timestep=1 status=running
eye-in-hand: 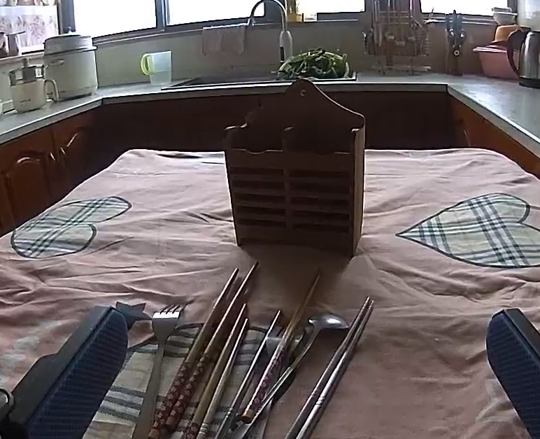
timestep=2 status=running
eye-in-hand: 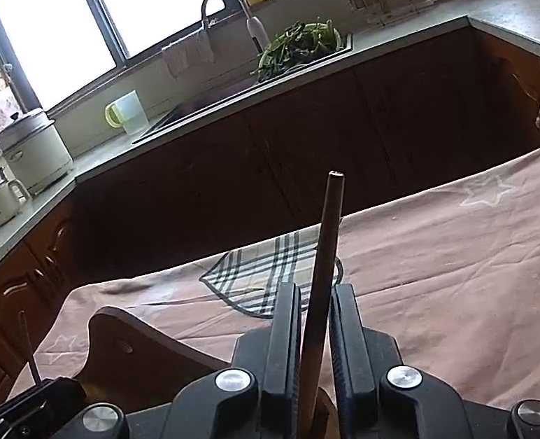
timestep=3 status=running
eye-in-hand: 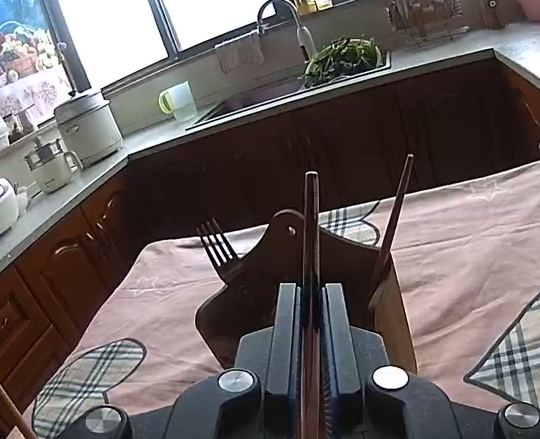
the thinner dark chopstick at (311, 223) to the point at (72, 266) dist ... 1383 mm
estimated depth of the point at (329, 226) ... 664 mm
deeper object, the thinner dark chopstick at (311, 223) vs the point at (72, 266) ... the point at (72, 266)
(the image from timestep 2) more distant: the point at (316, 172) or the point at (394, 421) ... the point at (316, 172)
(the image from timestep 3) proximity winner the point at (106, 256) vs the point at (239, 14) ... the point at (106, 256)
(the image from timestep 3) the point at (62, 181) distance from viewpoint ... 1606 mm
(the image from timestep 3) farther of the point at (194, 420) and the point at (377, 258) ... the point at (377, 258)
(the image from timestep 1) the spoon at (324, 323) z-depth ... 353 mm
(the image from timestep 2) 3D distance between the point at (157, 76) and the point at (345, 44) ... 907 mm
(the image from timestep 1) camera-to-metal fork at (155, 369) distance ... 321 mm
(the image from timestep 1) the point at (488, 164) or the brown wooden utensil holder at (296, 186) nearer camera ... the brown wooden utensil holder at (296, 186)
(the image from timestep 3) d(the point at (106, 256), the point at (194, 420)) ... 1547 mm
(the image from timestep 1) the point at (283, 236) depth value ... 493 mm
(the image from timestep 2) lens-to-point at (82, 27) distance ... 1948 mm
